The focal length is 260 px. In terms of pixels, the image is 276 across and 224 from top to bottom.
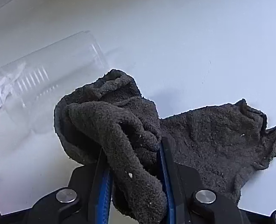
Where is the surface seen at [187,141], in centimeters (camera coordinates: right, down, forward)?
(2.8, 1.7, 14.5)

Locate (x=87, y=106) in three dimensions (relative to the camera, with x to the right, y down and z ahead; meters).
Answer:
(-0.023, -0.002, 0.118)

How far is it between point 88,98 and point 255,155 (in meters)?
0.102

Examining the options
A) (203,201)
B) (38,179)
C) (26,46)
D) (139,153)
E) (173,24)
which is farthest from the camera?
(26,46)

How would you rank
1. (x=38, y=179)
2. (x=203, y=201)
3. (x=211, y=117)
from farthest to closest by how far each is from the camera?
(x=38, y=179) → (x=211, y=117) → (x=203, y=201)

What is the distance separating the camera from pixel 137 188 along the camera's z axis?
0.089 metres

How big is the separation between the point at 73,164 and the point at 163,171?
0.117m

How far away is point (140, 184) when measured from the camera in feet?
0.291

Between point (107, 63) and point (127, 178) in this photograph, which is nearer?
point (127, 178)

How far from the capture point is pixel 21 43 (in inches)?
15.68

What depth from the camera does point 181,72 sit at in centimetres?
21.6

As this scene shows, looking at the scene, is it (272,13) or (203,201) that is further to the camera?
(272,13)

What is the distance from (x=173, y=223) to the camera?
0.238 feet

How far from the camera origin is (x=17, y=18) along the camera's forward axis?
0.506 metres

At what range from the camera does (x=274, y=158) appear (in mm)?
141

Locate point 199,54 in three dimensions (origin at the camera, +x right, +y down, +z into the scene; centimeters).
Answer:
(5.5, -5.1, 22.2)

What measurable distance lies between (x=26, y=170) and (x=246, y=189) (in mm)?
173

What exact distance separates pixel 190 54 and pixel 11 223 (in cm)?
19.8

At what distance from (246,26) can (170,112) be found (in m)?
0.117

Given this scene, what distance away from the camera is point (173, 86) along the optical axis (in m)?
0.209

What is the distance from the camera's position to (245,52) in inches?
7.99

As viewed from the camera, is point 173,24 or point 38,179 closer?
point 38,179

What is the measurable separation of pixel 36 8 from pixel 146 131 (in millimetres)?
488
